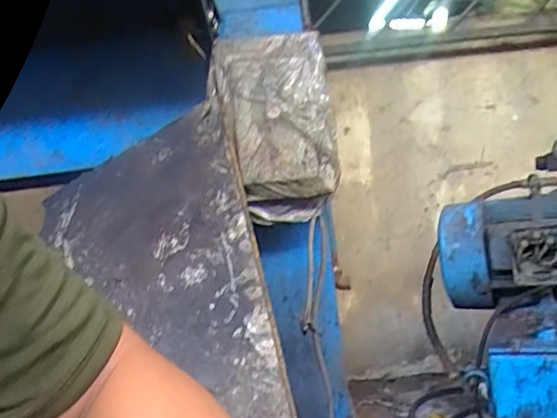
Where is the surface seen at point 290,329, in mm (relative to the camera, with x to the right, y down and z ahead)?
(23, 231, 1043)

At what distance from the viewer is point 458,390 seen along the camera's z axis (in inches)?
53.63

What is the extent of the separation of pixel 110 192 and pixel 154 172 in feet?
0.342

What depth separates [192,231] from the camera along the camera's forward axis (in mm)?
885

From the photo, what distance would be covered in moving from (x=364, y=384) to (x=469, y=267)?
659 millimetres

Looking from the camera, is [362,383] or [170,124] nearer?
[170,124]

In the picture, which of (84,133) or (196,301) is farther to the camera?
(84,133)

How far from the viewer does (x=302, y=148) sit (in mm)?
880

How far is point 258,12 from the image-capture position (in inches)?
40.99

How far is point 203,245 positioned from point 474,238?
0.443m

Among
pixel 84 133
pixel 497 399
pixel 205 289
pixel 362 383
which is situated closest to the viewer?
pixel 497 399

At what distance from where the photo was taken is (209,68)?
89.4cm

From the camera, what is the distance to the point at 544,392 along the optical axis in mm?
702

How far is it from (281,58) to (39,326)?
709 millimetres

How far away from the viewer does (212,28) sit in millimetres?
885

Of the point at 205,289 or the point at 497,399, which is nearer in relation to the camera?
the point at 497,399

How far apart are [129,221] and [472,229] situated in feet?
1.905

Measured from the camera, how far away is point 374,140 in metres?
1.571

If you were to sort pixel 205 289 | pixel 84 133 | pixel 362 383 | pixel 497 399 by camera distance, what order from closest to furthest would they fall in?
pixel 497 399, pixel 205 289, pixel 84 133, pixel 362 383

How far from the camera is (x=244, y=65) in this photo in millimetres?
886

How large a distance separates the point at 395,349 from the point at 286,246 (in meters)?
0.642

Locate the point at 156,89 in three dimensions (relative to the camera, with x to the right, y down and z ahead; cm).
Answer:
(-21.1, -20.6, 94.3)

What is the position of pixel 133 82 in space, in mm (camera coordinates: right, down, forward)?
(-255, -222, 958)
